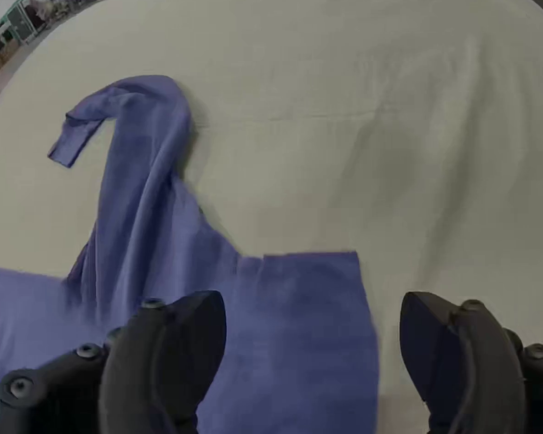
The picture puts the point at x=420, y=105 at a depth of 0.196 m.
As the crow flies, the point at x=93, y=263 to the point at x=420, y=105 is 0.339 m.
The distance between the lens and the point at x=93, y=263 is 0.213 m.
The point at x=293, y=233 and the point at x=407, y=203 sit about 0.084 m from each other.
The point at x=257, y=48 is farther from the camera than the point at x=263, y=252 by 0.098 m.
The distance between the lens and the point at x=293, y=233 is 0.179 m.
